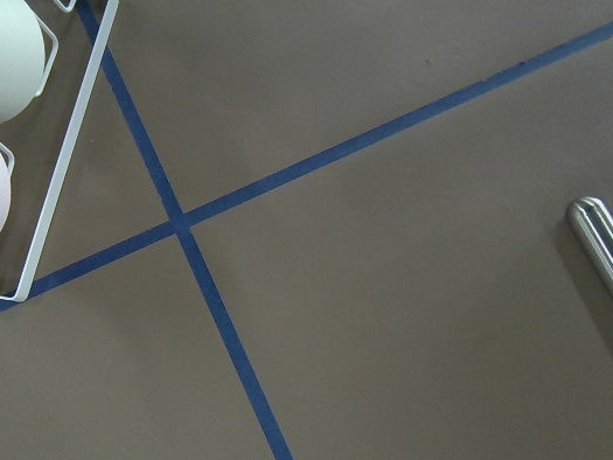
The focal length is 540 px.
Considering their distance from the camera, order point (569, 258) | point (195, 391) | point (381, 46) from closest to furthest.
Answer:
point (195, 391), point (569, 258), point (381, 46)

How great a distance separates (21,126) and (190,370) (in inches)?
8.06

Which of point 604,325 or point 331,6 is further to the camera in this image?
point 331,6

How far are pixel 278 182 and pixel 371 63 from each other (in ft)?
0.360

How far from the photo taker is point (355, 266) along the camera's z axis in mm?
357

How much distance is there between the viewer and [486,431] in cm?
33.8

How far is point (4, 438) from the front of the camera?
1.062 feet

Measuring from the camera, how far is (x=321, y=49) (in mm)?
391

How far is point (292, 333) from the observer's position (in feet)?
1.135

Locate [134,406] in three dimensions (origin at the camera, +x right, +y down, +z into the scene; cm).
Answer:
(-10.7, 11.0, 33.2)

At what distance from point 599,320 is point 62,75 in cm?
39.8

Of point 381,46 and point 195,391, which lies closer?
point 195,391

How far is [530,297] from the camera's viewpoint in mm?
358

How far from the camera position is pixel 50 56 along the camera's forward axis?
0.375 metres

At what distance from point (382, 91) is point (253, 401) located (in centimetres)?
22.7

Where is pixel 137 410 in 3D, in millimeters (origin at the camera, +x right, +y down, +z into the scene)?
(-106, 113, 331)

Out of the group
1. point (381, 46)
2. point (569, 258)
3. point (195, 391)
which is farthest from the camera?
point (381, 46)

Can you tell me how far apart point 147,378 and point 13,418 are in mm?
86

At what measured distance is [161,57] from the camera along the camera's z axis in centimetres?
38.5

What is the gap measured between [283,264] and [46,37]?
236mm

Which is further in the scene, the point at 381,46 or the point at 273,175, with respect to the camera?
the point at 381,46

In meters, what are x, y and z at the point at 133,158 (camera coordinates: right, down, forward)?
(-0.118, -0.049, 0.368)

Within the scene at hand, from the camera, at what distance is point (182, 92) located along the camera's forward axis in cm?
38.0
